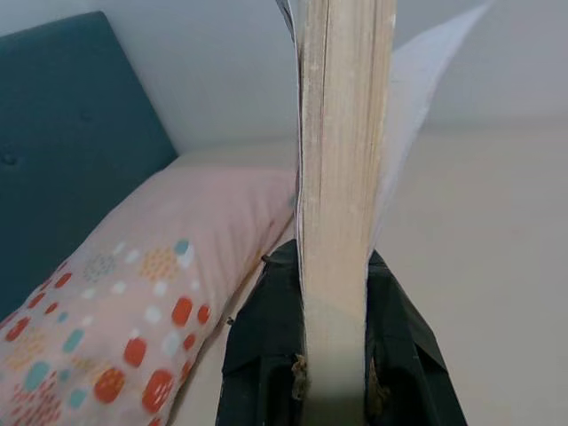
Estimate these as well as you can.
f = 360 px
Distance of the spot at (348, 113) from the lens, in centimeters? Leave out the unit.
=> 7.6
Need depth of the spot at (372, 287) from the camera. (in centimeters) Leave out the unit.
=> 7.5
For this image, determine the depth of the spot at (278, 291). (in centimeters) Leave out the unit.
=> 7.3
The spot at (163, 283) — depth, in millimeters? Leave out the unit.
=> 470
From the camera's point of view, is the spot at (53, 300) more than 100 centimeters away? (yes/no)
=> no
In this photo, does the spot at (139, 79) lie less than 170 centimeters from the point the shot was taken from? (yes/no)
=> yes
